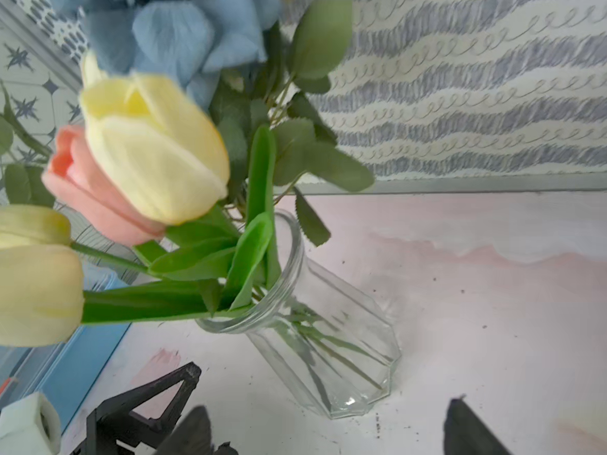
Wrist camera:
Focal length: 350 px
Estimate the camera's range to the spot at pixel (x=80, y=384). 22.3 inches.
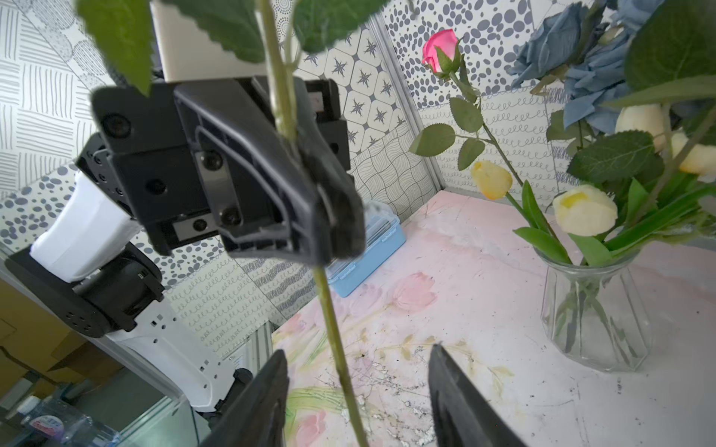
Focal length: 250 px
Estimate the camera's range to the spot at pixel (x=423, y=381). 16.9 inches.
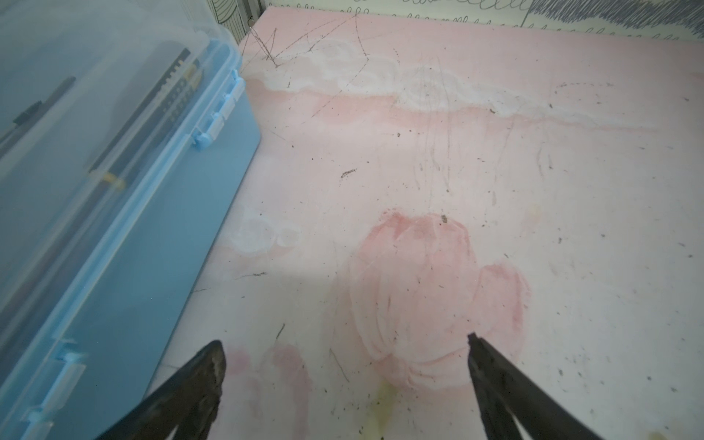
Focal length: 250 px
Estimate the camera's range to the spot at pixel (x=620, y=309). 5.9 inches.
